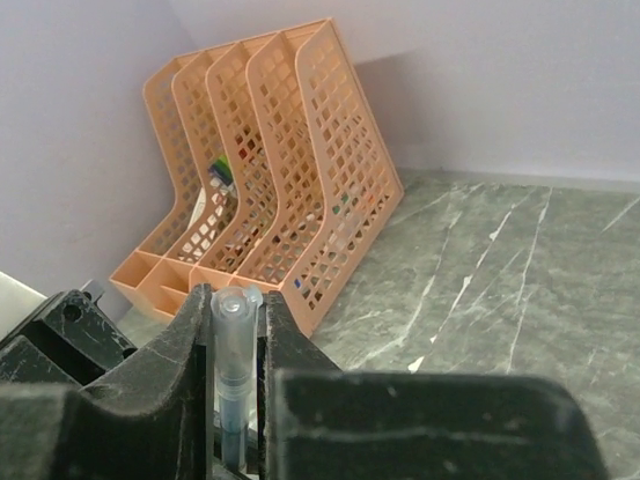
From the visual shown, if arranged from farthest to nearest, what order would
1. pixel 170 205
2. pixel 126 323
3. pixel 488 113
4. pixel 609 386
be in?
1. pixel 170 205
2. pixel 126 323
3. pixel 488 113
4. pixel 609 386

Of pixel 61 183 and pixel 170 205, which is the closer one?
pixel 61 183

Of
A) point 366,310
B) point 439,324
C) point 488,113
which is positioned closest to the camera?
point 439,324

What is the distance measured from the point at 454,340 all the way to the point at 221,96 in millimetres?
471

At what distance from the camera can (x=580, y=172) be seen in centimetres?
64.0

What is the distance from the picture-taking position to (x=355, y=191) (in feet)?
2.199

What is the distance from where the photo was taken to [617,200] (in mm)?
589

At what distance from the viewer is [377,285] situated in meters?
0.637

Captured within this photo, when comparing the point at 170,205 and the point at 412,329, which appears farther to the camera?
the point at 170,205

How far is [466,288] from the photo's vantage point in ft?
1.903

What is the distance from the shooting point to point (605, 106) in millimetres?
567

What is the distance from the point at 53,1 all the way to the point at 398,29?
19.25 inches

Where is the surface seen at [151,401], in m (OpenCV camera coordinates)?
(-0.023, 0.022, 0.067)

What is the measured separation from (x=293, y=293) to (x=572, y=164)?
372mm

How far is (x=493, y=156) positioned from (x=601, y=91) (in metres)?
0.162

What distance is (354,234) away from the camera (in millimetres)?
676

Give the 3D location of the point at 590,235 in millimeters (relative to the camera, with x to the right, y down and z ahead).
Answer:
(286, -5, 568)

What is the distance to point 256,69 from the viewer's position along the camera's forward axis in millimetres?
610

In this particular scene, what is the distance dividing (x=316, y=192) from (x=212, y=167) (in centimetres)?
17.0

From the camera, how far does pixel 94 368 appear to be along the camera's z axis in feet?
0.670

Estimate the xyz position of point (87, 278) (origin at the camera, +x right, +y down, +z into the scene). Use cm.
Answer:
(-37.8, 6.2, 77.7)

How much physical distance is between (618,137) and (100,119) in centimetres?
69.6

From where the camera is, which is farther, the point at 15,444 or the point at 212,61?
the point at 212,61
